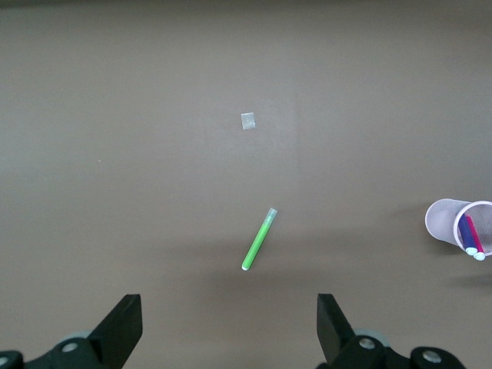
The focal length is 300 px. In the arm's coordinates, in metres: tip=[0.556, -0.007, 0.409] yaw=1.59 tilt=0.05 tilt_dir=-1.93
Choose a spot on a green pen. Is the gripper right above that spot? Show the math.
Green pen: pixel (258, 241)
Going straight down, the gripper lands at: (252, 204)
Error right in the image ≈ 0.011 m
Error up in the image ≈ -0.070 m
Image right, in the arm's axes = (cos(yaw), sin(yaw)) = (cos(1.59), sin(1.59)) = (-0.019, 1.000)
Image up, in the arm's axes = (-sin(yaw), cos(yaw)) = (-1.000, -0.019)
Move = error right * image right + error up * image up = 0.011 * (-0.019, 1.000) + (-0.070) * (-1.000, -0.019) = (0.070, 0.012) m
Target = tip + move = (0.556, -0.007) + (0.070, 0.012) = (0.626, 0.005) m
Distance to move = sqrt(0.070^2 + 0.012^2) = 0.071 m
Lined up (within 0.02 m)? 0.071 >= 0.02, so no
